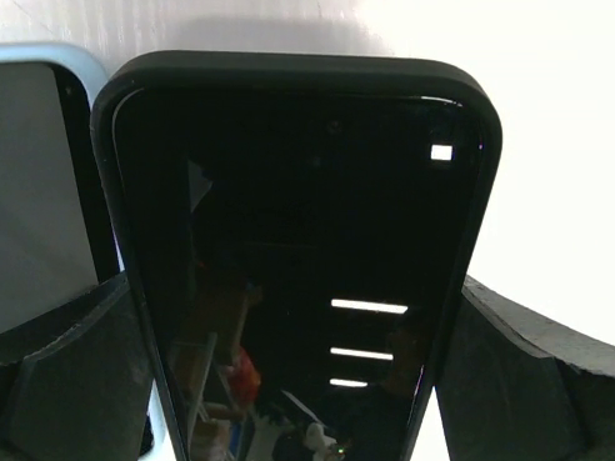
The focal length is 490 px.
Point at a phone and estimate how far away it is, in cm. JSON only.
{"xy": [299, 199], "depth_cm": 9.7}
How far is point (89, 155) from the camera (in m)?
0.140
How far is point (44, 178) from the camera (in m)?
0.139
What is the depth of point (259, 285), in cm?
10.9
